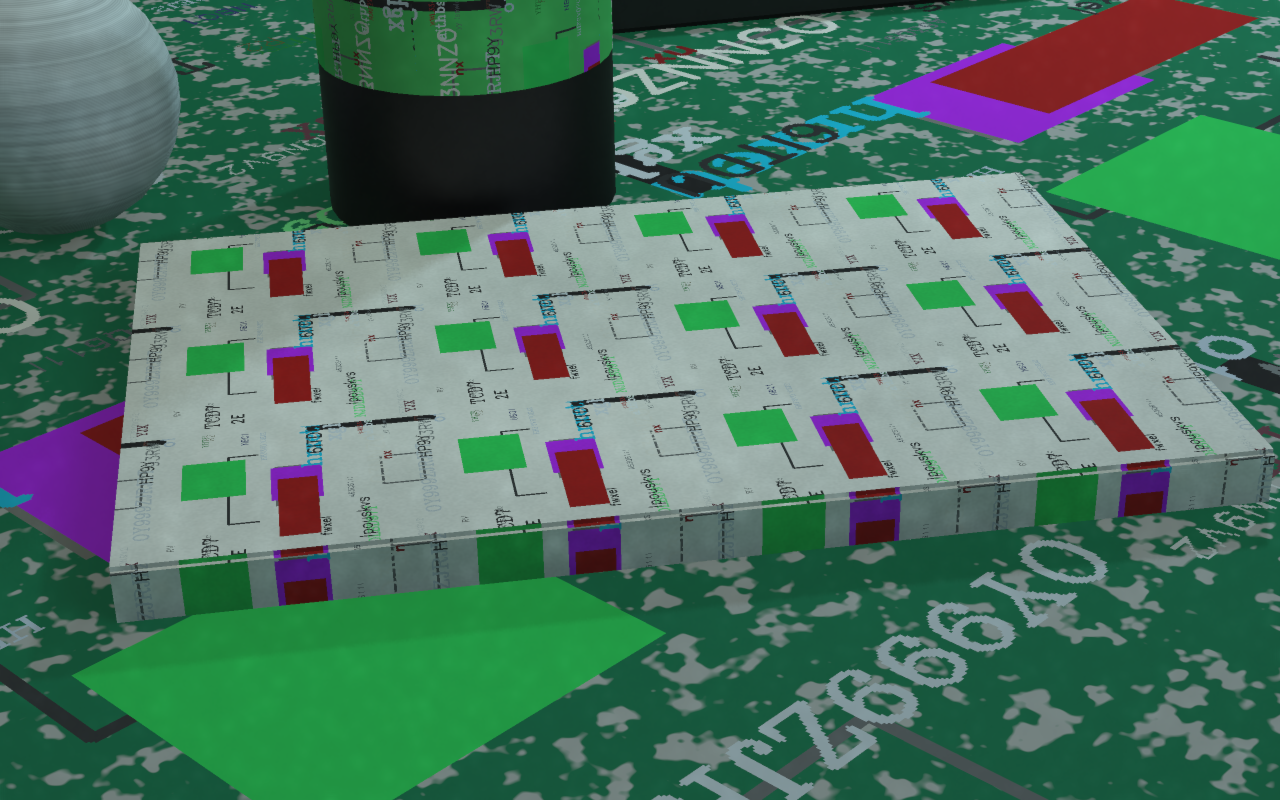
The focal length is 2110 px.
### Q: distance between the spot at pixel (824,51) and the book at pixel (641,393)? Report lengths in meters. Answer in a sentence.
It's about 0.262 m.

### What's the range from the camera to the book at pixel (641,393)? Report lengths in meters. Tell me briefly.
Looks like 0.434 m.

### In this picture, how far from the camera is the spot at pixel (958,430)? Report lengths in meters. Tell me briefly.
0.417 m from the camera.

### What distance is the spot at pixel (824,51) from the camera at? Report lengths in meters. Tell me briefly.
Somewhere near 0.665 m.

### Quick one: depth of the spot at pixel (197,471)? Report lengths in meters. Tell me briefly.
Roughly 0.408 m.

